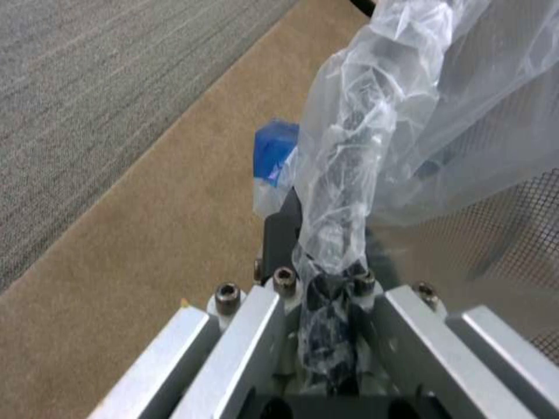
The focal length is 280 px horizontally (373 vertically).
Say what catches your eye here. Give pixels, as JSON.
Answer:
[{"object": "crinkled clear liner", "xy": [343, 191]}]

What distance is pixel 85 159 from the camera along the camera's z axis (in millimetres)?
524

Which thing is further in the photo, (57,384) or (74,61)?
(74,61)

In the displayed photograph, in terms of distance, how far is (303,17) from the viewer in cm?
105.2

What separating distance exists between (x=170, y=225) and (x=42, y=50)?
0.419m

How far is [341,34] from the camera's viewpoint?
1.098 metres

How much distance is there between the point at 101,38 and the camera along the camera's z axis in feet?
2.189

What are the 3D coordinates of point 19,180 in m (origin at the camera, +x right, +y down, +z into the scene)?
(-0.437, -0.037, 0.468)

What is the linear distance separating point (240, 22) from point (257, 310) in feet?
3.098

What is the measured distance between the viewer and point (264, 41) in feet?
2.919

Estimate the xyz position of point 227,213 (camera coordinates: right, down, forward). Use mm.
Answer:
(-106, 5, 574)

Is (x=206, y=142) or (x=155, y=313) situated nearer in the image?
(x=155, y=313)

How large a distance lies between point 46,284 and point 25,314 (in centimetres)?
3.8

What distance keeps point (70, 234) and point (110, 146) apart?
0.509ft

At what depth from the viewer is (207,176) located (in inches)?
23.53

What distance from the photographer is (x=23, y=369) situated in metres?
0.367

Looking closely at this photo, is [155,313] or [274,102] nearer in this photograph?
[155,313]

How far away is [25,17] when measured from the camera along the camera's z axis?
2.025ft
